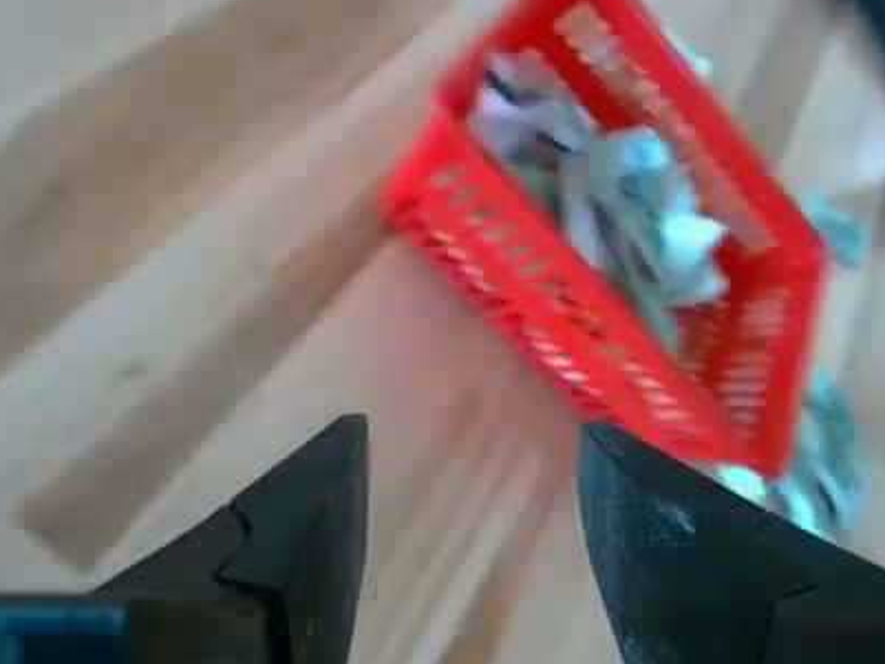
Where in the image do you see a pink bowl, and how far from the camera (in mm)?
I can't spot any pink bowl.
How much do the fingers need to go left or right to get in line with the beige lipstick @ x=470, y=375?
This photo doesn't show any beige lipstick.
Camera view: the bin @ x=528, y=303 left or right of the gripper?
Hmm, right.
